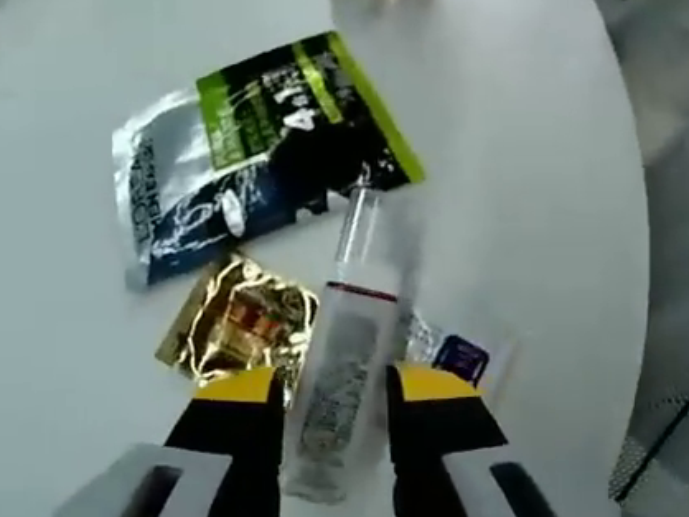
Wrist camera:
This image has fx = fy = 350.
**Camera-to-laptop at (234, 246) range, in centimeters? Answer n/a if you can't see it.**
n/a

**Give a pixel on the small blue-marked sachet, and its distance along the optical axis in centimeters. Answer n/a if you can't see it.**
(457, 354), 14.1 centimeters

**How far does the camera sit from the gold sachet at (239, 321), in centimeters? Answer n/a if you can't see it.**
14.9 centimeters

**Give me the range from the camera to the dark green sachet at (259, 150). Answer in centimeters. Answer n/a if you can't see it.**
16.9 centimeters

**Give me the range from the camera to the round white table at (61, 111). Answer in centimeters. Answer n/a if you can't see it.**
19.7 centimeters

